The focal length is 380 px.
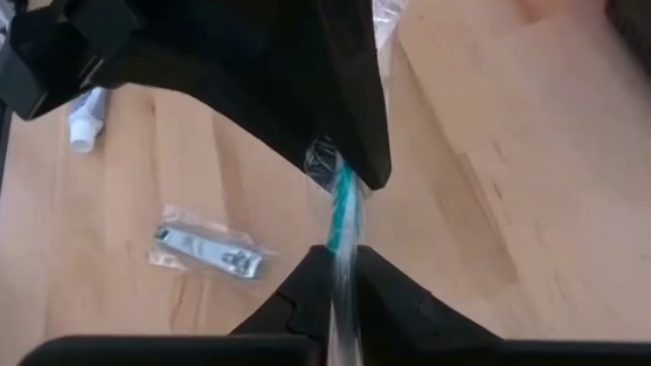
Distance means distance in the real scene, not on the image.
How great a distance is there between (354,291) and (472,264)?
11.1cm

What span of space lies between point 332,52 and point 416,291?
0.183 ft

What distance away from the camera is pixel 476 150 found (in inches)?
8.22

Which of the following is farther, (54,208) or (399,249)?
(54,208)

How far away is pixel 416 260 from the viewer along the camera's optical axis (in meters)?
0.19

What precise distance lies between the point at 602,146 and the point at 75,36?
0.23 meters

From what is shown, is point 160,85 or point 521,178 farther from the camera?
point 521,178

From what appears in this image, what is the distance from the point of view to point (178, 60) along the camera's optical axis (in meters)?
0.10

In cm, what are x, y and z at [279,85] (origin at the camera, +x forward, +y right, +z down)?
(10.5, -1.3, -2.6)

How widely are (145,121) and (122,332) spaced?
152mm

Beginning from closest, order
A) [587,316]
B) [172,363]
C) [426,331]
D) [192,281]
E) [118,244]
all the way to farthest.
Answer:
[172,363], [426,331], [587,316], [192,281], [118,244]

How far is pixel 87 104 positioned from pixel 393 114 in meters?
0.23

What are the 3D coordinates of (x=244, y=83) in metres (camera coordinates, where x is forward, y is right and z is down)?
(0.103, -0.022, -0.027)

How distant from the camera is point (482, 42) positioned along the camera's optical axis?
0.774 feet

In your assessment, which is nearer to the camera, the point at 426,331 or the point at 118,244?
the point at 426,331

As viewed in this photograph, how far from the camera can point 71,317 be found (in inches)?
9.01

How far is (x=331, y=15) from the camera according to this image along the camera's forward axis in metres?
0.09

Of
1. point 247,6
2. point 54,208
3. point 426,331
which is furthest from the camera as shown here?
point 54,208

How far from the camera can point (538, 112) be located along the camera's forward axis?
0.21 m

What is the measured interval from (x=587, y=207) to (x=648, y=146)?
43mm

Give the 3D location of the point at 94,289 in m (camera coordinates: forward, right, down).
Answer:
(0.234, -0.147, 0.068)

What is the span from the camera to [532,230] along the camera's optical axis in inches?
7.27

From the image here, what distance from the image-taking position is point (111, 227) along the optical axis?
25.1 cm
